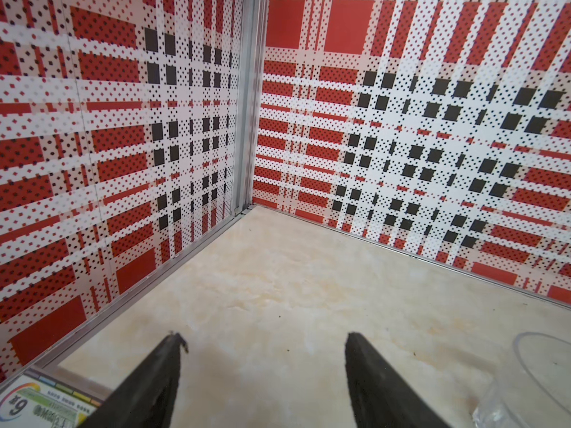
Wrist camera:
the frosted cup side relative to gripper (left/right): right
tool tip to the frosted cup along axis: 1.2 in
